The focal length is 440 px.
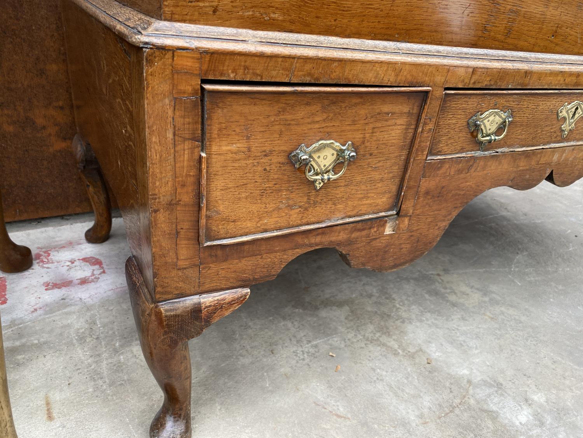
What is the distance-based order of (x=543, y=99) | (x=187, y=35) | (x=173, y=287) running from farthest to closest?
1. (x=543, y=99)
2. (x=173, y=287)
3. (x=187, y=35)

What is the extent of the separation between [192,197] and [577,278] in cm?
162

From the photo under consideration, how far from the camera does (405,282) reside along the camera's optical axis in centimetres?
157

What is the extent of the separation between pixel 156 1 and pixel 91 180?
3.25 feet

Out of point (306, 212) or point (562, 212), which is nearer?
point (306, 212)

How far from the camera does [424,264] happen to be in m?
1.69

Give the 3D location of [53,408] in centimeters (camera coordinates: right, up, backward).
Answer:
(-53, -42, -98)

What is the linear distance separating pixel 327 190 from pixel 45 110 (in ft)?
3.68

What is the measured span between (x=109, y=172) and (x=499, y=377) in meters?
1.14

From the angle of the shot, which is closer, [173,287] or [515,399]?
[173,287]

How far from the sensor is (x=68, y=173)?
159 cm

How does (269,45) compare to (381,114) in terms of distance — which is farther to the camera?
(381,114)

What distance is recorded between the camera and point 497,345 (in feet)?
4.27

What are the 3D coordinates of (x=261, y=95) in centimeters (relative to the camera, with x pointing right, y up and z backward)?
(-5, 19, -67)

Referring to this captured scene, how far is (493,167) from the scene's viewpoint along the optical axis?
41.6 inches

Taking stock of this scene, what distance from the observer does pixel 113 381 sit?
1066 millimetres

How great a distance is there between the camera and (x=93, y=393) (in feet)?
3.37

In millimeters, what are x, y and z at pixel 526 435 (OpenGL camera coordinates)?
(555, -510, -1041)

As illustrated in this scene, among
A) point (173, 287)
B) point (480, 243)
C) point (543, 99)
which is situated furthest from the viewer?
point (480, 243)

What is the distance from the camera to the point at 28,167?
1519 mm

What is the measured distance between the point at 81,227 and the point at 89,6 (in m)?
1.05

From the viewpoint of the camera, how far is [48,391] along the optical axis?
1022mm

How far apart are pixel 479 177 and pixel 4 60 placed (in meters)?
1.41
